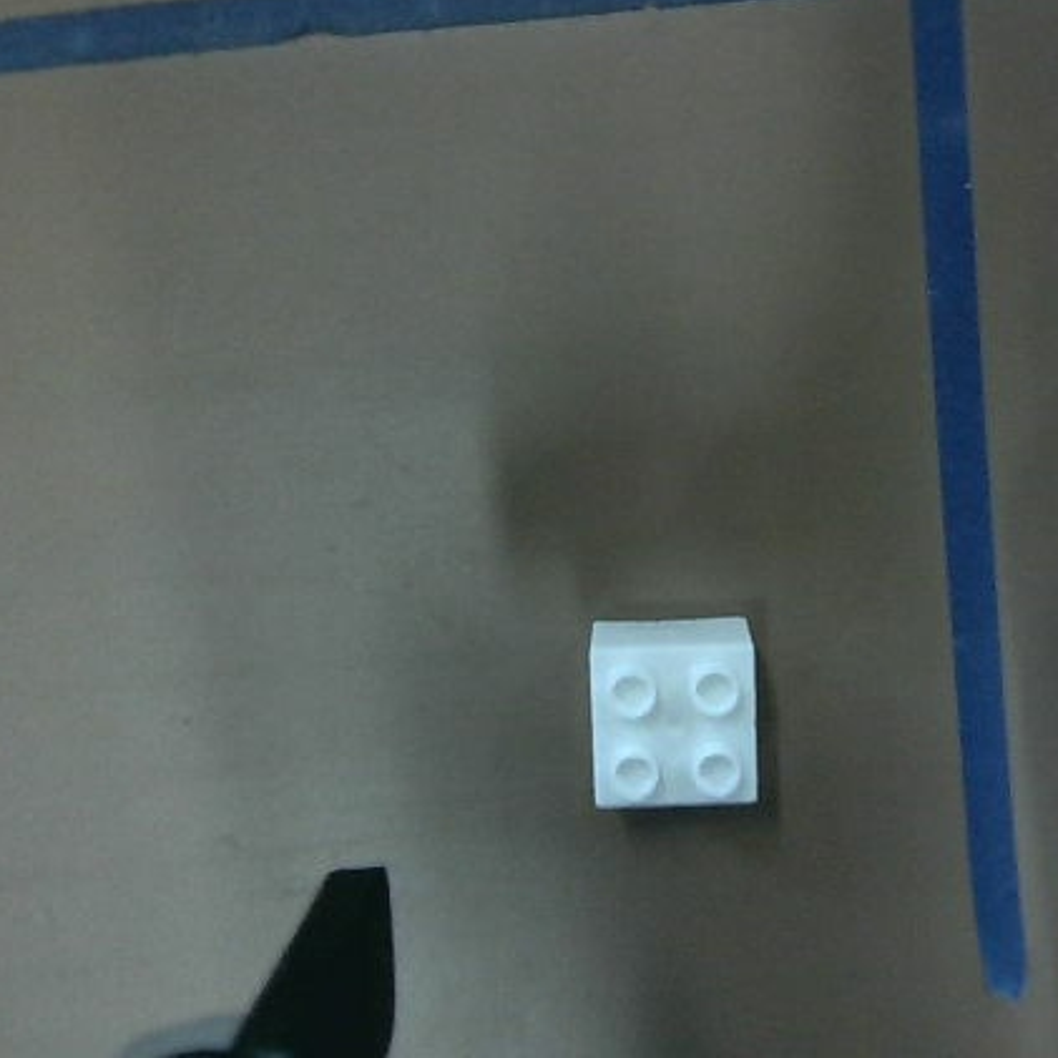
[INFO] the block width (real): 3.2 centimeters
